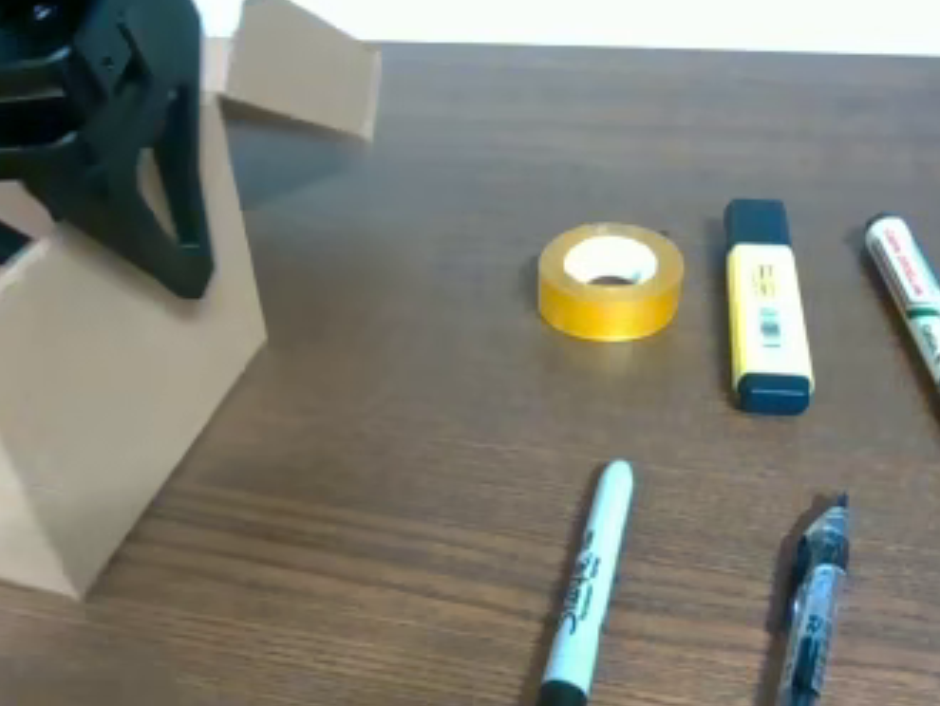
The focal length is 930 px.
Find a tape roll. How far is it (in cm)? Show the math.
Location: (613, 266)
Endpoints: (539, 281), (679, 281)
Apparent size = 679 - 539 = 140 px
True size ~ 5.2 cm
Distance = focal length * true size / apparent size = 930 * 5.2 / 140 = 34.5 cm
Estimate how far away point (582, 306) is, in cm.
34.7
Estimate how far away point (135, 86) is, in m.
0.211
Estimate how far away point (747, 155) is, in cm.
45.0
